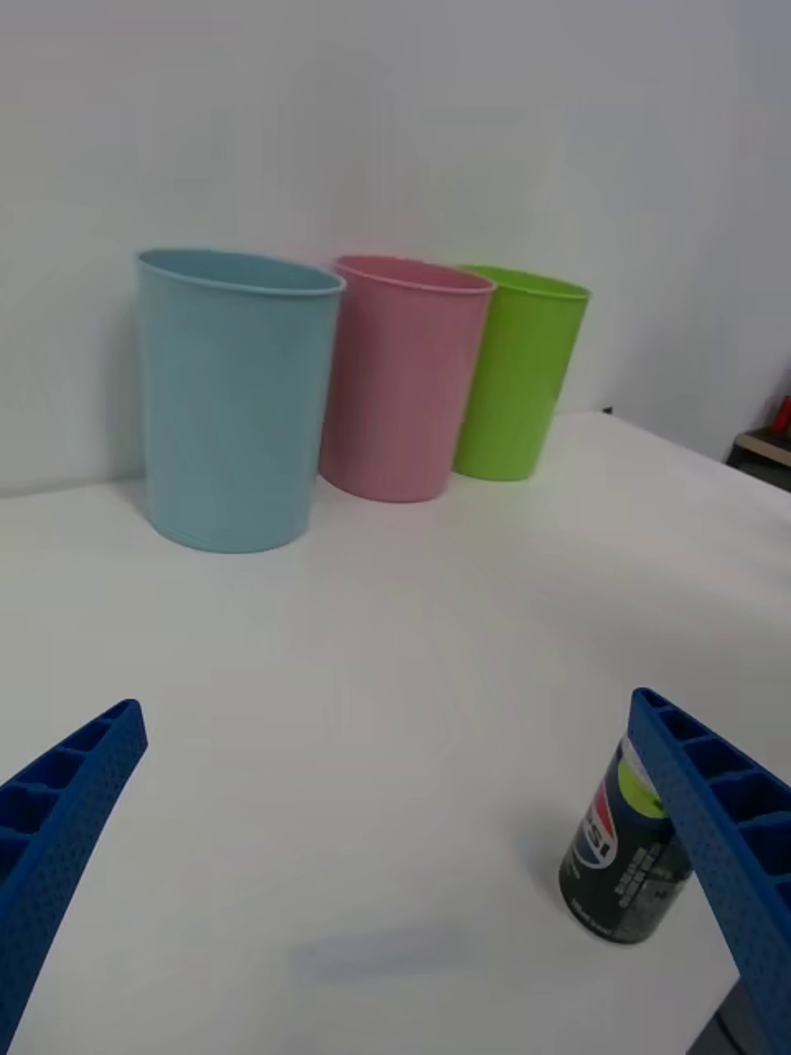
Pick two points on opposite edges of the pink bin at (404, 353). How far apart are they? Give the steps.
True span ~ 27.0 cm
Edges: (366, 497), (418, 261)
Span in the image = sqrt((418 - 366)**2 + (497 - 261)**2) = 242 px
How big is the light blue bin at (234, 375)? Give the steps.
True span ~ 26.4 cm
Edges: (241, 254), (241, 551)
Span in the image = 551 - 254 = 297 px
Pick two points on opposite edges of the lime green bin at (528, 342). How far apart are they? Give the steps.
True span ~ 26.0 cm
Edges: (512, 479), (527, 274)
Span in the image = sqrt((527 - 512)**2 + (479 - 274)**2) = 206 px
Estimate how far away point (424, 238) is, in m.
0.727
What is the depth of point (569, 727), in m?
0.437
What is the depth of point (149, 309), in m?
0.474
